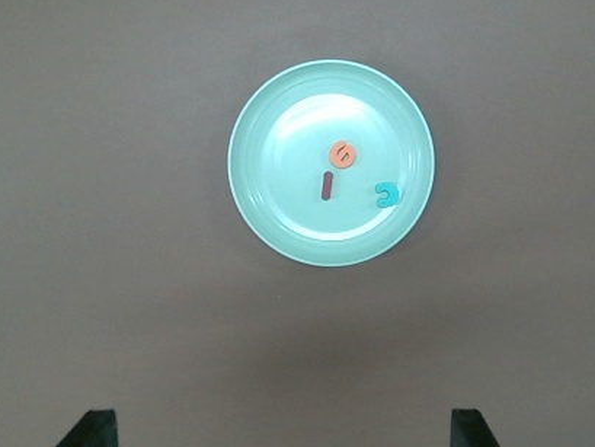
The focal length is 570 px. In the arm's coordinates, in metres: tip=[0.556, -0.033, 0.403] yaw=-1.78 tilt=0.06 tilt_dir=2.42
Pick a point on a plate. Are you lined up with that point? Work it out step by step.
Plate: pixel (322, 107)
Going straight down, the gripper lands at: (322, 215)
Offset right in the picture: about 0.002 m
Offset up in the picture: about 0.107 m
Picture right, in the arm's axes = (cos(yaw), sin(yaw)) = (cos(-1.78), sin(-1.78)) = (-0.208, -0.978)
Picture up, in the arm's axes = (-sin(yaw), cos(yaw)) = (0.978, -0.208)
Move = offset right * picture right + offset up * picture up = 0.002 * (-0.208, -0.978) + 0.107 * (0.978, -0.208) = (0.104, -0.024) m
Target = tip + move = (0.556, -0.033) + (0.104, -0.024) = (0.660, -0.057) m
Length of the move = sqrt(0.104^2 + (-0.024)^2) = 0.107 m
Lined up (within 0.02 m)? 0.107 >= 0.02, so no
